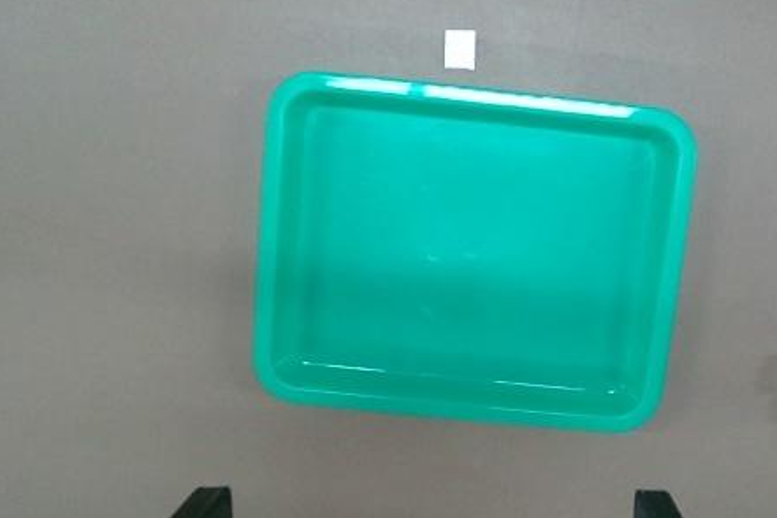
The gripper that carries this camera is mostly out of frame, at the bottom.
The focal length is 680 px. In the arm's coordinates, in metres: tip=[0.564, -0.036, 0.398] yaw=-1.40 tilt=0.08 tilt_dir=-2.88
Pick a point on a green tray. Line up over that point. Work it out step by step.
Green tray: at (470, 250)
Spot straight below the gripper: (462, 240)
Error right in the image ≈ 0.007 m
Error up in the image ≈ -0.008 m
Image right, in the arm's axes = (cos(yaw), sin(yaw)) = (cos(-1.40), sin(-1.40)) = (0.170, -0.985)
Image up, in the arm's axes = (-sin(yaw), cos(yaw)) = (0.985, 0.170)
Move = error right × image right + error up × image up = 0.007 × (0.170, -0.985) + (-0.008) × (0.985, 0.170) = (-0.007, -0.008) m
Target = tip + move = (0.564, -0.036) + (-0.007, -0.008) = (0.557, -0.044) m
Distance to move = √((-0.007)² + (-0.008)²) = 0.011 m
Lined up to begin with (within 0.02 m)? 0.011 < 0.02, so yes
